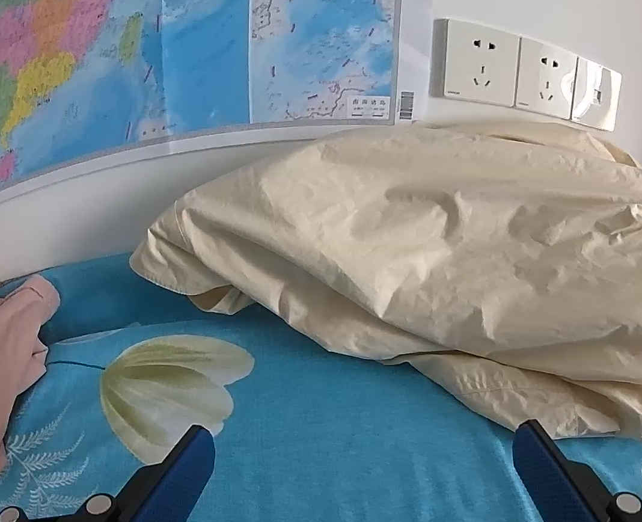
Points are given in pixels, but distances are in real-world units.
what is distance between the spot at pixel (585, 388) and the spot at pixel (467, 71)
Answer in a sentence.
In the real scene, the spot at pixel (585, 388) and the spot at pixel (467, 71) are separated by 30 cm, point to point.
Which sits closer to the camera, the spot at pixel (448, 271) or the spot at pixel (467, 71), in this frame? Answer in a sentence.
Weighing the spot at pixel (448, 271) against the spot at pixel (467, 71) for camera distance, the nearer is the spot at pixel (448, 271).
what is the distance from camera to the spot at pixel (630, 136) minus the distance to the spot at pixel (342, 269)
Answer in a sentence.
The camera's distance to the spot at pixel (630, 136) is greater than its distance to the spot at pixel (342, 269) by 11 cm.
How far does the spot at pixel (552, 374) lie from the point of view of this shot? Answer in a sentence.
The distance from the camera to the spot at pixel (552, 374) is 21 cm.
